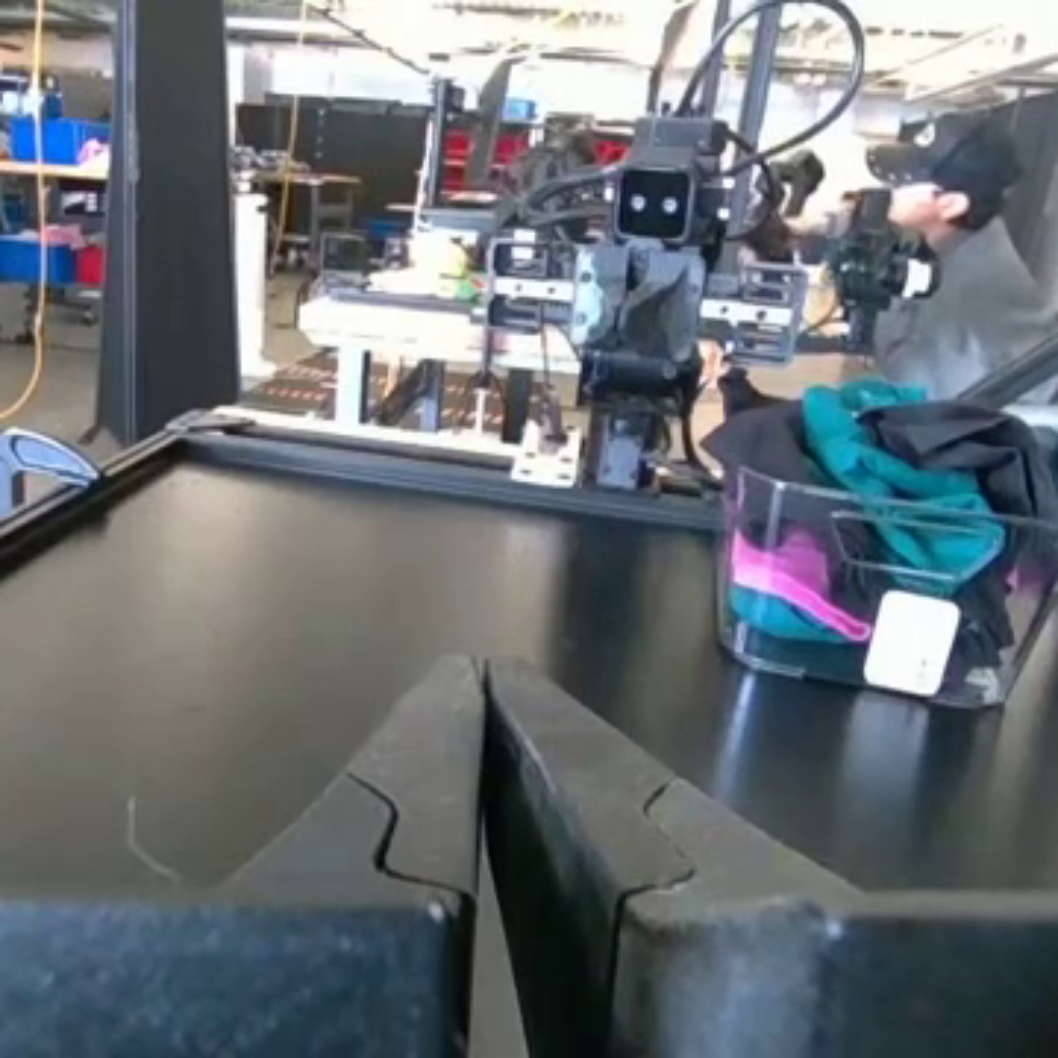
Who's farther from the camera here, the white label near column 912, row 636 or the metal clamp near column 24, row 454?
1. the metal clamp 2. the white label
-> 1.
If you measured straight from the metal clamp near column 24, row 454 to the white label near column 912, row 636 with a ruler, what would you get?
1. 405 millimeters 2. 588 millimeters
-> 2.
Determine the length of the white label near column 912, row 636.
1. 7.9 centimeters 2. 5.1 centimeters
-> 2.
